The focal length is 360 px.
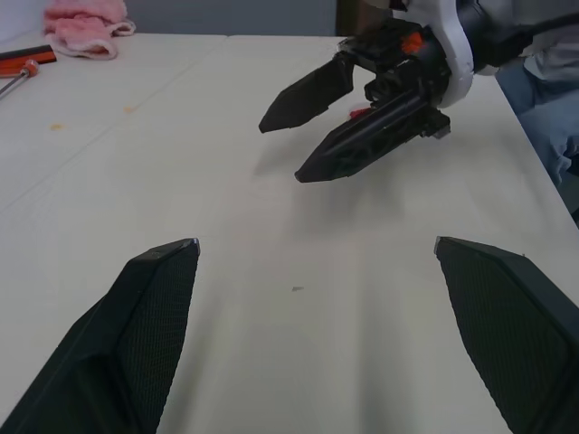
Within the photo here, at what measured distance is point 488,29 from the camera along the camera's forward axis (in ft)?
0.667

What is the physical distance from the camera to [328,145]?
17.8cm

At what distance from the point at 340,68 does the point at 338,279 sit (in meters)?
0.144

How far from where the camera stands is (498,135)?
0.343m

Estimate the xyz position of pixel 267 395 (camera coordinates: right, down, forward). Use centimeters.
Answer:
(-0.9, 7.6, 15.3)

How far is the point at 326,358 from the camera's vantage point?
16.6cm

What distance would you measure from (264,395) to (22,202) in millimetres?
231

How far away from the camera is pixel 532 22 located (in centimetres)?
20.2

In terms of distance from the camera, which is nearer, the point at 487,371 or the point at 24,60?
the point at 487,371

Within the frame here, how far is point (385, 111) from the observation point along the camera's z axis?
18.1 centimetres

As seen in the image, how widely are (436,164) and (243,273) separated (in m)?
0.185

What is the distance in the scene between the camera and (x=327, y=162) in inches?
7.04

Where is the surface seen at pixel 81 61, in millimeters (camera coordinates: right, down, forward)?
(-302, -231, 518)

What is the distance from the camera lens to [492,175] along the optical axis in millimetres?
279

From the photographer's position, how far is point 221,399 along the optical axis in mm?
152

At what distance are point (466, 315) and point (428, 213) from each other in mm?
167

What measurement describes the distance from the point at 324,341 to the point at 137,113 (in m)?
0.321

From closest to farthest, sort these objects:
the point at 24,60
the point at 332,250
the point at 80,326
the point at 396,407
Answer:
the point at 80,326 < the point at 396,407 < the point at 332,250 < the point at 24,60

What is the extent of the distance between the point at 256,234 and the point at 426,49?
14.5 centimetres

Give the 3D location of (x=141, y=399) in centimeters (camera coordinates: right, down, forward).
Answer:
(-2.7, 3.4, 6.6)

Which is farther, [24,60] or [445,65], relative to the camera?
[24,60]

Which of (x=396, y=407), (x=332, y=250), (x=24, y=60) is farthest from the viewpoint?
(x=24, y=60)

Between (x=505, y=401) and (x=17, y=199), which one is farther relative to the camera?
(x=17, y=199)
